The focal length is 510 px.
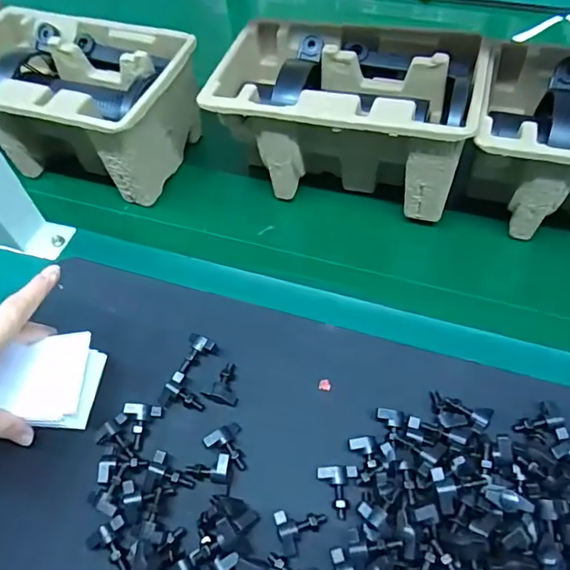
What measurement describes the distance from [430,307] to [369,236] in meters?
0.10

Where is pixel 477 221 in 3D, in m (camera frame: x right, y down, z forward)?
(0.194, -0.064, 0.516)

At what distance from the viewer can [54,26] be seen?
0.52m

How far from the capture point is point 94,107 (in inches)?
17.47

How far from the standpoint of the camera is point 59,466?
1.169ft

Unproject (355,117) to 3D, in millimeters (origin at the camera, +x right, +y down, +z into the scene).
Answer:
(54, -129, 395)

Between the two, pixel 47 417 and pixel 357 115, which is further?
pixel 357 115

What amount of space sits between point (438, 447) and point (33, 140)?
47.2 cm

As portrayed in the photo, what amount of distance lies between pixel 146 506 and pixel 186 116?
1.193 ft

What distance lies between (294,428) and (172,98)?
1.037ft

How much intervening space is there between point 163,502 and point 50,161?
38.5cm

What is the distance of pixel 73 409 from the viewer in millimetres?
363

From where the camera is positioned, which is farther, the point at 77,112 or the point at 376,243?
the point at 376,243

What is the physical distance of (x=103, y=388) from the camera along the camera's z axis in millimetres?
391

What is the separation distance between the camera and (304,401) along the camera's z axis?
1.247ft

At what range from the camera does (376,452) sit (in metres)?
0.34

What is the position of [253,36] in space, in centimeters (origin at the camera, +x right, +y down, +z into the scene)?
(-3.0, -23.8, 48.9)

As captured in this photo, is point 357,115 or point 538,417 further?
point 357,115

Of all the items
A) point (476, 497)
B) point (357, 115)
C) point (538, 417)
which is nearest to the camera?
point (476, 497)

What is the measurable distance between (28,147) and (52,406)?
0.29 meters

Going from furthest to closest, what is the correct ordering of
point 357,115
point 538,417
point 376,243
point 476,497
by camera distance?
point 376,243 → point 357,115 → point 538,417 → point 476,497

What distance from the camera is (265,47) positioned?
19.94 inches

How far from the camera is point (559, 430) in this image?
1.121 feet
